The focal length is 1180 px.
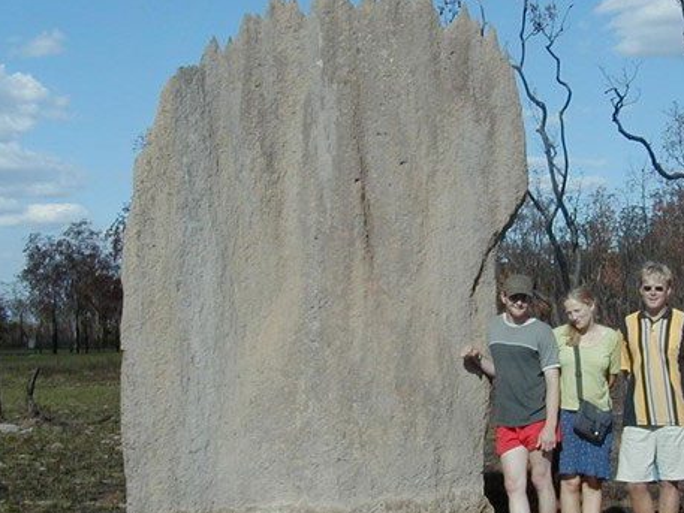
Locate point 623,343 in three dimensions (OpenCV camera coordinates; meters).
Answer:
(1.65, 0.51, 6.89)

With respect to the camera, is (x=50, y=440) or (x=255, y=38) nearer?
(x=255, y=38)

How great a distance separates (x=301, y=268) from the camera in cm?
708

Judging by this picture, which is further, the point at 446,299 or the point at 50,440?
the point at 50,440

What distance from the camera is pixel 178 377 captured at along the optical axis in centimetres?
705

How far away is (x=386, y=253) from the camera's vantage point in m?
7.12

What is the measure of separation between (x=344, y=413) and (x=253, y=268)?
1.03 meters

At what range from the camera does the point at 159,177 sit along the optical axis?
7076 mm

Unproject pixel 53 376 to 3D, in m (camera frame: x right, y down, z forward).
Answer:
(-7.58, 3.15, 31.49)

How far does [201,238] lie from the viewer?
7099mm

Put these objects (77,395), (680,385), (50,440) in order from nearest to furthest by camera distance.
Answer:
(680,385) → (50,440) → (77,395)

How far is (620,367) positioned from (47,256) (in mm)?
52767

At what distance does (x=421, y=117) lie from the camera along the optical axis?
7.28 m

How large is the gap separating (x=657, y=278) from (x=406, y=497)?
1.96 m

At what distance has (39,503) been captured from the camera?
9.76m

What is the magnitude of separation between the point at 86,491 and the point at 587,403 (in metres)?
5.17

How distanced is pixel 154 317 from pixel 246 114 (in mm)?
1339

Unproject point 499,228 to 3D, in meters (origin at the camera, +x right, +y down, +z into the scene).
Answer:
(0.98, -0.18, 7.32)

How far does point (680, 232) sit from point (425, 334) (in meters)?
14.8

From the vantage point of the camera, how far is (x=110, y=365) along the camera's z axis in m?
37.0

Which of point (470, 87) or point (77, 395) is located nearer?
point (470, 87)

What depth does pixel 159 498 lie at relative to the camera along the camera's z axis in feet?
23.1

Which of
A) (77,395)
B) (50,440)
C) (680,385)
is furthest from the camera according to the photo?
(77,395)
